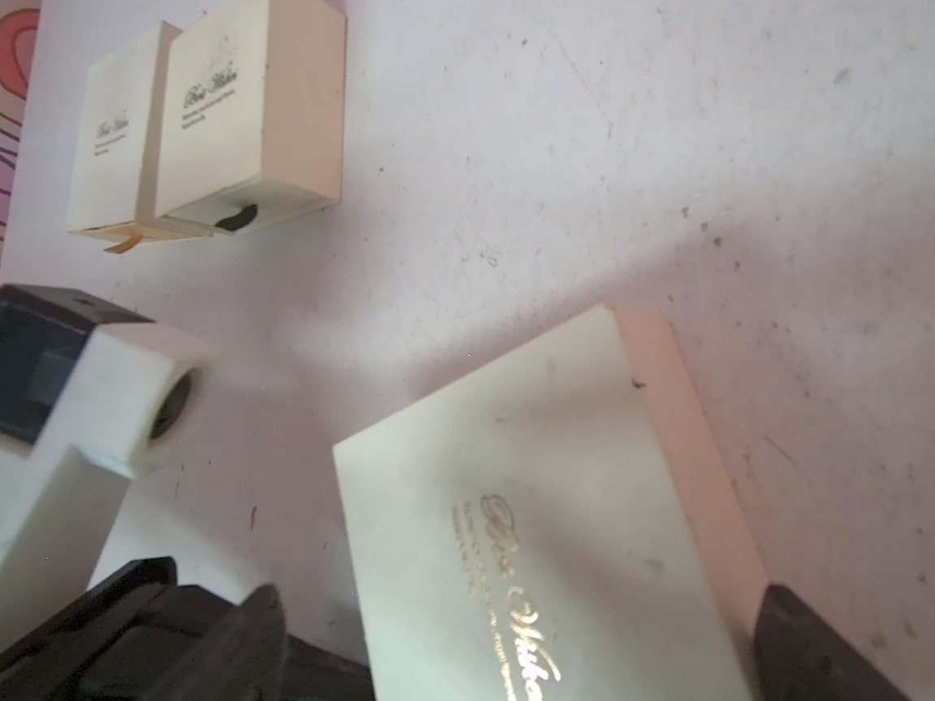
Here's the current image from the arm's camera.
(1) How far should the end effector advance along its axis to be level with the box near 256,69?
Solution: Roughly 6.1 in
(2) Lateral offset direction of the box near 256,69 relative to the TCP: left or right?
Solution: Left
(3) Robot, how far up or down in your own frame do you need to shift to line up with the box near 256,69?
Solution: Up 2.8 in
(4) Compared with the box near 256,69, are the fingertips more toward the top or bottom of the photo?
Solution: Bottom
